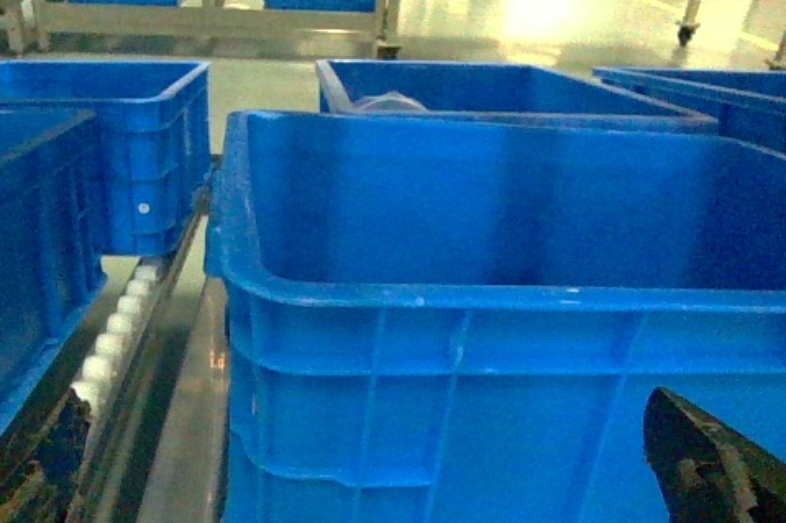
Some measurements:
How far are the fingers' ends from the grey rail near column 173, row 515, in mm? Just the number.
268
